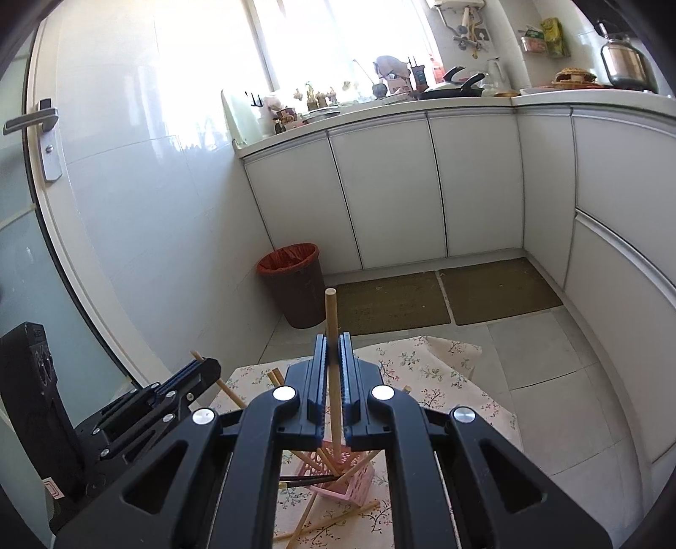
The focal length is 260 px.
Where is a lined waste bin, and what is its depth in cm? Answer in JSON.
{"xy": [292, 275], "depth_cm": 94.6}
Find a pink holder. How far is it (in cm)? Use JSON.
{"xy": [353, 490], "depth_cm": 23.5}
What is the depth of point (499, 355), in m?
0.681
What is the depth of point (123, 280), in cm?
46.0
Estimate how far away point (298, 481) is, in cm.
23.2
